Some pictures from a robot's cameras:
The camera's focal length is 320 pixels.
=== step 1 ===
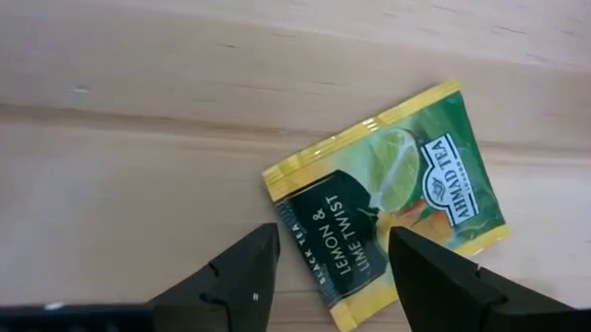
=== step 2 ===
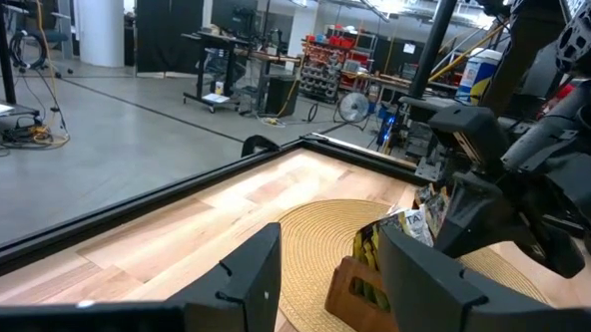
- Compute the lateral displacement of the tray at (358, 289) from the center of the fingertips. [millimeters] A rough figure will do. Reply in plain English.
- Roughly 35 mm to the right.
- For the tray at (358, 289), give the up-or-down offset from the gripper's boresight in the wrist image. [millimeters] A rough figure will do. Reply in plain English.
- A correction of 126 mm down.
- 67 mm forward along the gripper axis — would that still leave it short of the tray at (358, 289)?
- yes
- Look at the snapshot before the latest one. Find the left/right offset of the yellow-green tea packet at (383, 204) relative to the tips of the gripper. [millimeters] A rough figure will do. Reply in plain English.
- 18 mm to the right to line up with the yellow-green tea packet at (383, 204).
